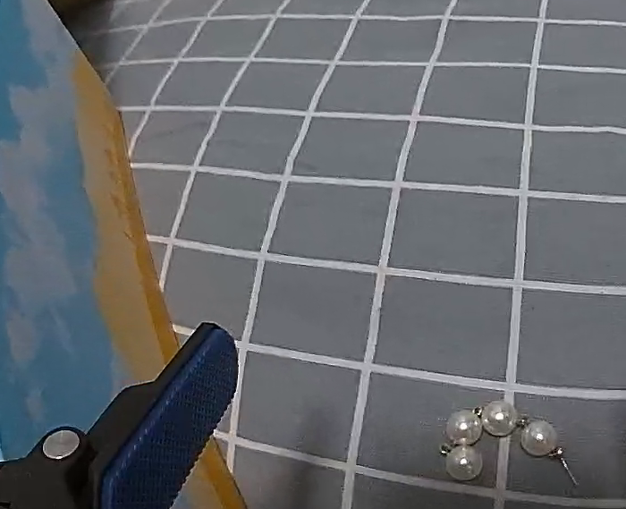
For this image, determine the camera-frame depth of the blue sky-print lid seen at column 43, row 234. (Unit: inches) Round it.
6 inches
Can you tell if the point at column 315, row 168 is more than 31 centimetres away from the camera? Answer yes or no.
No
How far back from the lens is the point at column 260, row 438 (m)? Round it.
0.19 metres
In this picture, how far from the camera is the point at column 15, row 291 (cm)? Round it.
13 centimetres
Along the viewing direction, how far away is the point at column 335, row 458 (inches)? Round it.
7 inches
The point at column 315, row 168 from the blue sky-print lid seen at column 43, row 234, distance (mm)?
121 millimetres
